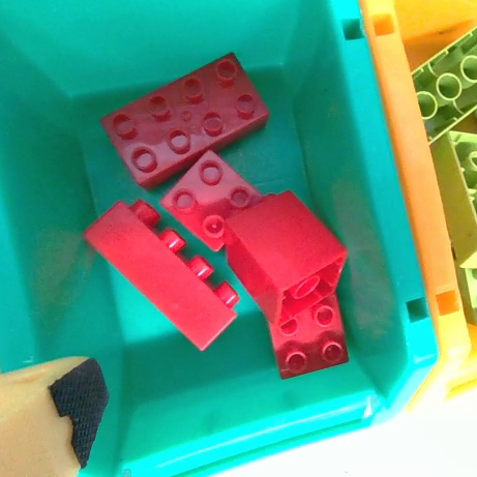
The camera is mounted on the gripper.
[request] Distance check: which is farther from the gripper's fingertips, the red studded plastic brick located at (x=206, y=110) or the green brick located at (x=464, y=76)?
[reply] The green brick.
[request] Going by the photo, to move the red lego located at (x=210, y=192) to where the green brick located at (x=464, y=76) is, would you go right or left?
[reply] Right.
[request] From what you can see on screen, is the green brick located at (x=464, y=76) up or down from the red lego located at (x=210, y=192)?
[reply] Up.
